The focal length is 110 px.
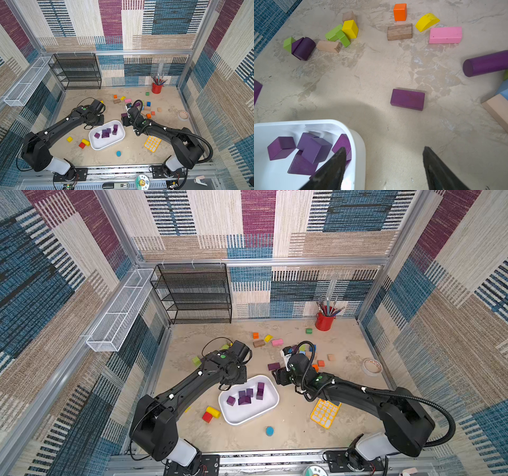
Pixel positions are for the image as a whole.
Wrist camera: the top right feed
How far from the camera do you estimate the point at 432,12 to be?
266 millimetres

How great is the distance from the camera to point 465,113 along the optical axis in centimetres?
17.6

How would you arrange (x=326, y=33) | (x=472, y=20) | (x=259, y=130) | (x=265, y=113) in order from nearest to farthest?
(x=259, y=130)
(x=472, y=20)
(x=265, y=113)
(x=326, y=33)

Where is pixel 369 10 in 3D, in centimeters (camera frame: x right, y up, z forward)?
(-3.7, 24.7, 33.5)

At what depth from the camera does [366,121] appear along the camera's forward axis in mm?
218

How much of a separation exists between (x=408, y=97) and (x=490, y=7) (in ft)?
0.888

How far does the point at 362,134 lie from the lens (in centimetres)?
21.1

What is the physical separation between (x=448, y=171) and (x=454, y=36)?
237 mm

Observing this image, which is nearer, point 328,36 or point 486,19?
point 486,19

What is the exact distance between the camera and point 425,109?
19.5 cm

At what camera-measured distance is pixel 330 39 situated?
0.318 meters

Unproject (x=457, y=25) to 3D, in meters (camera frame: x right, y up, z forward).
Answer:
(0.172, 0.146, 0.235)

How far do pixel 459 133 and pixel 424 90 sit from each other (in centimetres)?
8.8

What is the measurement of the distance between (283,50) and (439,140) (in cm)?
53.3

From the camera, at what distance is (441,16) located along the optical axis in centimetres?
25.4

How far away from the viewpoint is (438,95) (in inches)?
7.74

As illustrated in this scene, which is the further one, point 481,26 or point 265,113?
point 265,113
